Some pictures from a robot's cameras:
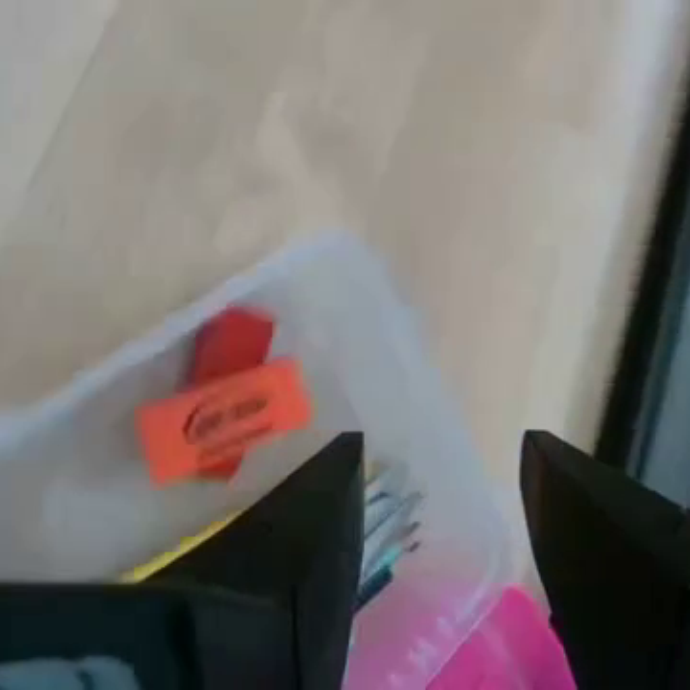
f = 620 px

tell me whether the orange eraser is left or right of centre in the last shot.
left
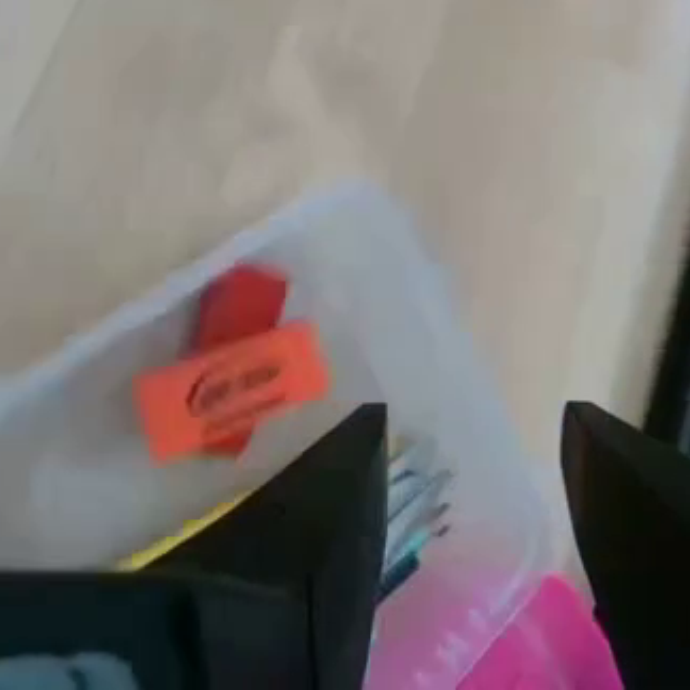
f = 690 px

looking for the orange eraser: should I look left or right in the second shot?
left
